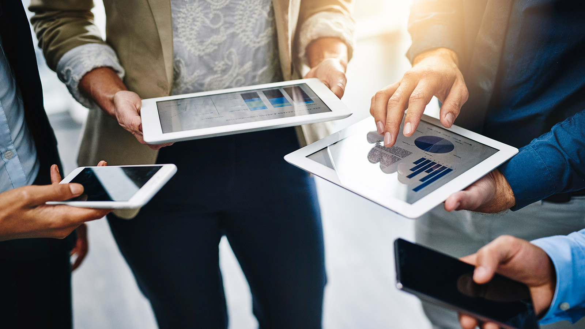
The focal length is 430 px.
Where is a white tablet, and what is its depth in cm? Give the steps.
Pixel: (403, 162)
Opposite edges: (288, 161), (516, 152)
Size in pixels = sqrt((516 - 288)^2 + (161 - 152)^2) = 228 px
Physical size: about 28.9 cm
Distance = focal length * physical size / size in pixels = 430 * 28.9 / 228 = 54.5 cm
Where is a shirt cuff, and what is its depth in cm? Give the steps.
Pixel: (85, 65)
Opposite edges: (64, 82), (112, 48)
Size in pixels = sqrt((112 - 64)^2 + (82 - 48)^2) = 59 px
Physical size: about 8.5 cm
Distance = focal length * physical size / size in pixels = 430 * 8.5 / 59 = 61.9 cm
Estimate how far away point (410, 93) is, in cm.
57.3
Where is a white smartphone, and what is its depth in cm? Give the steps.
Pixel: (118, 185)
Opposite edges: (46, 202), (175, 172)
Size in pixels = sqrt((175 - 46)^2 + (202 - 172)^2) = 132 px
Physical size: about 15.6 cm
Distance = focal length * physical size / size in pixels = 430 * 15.6 / 132 = 50.8 cm
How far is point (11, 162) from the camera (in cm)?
57.3
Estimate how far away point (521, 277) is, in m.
0.456
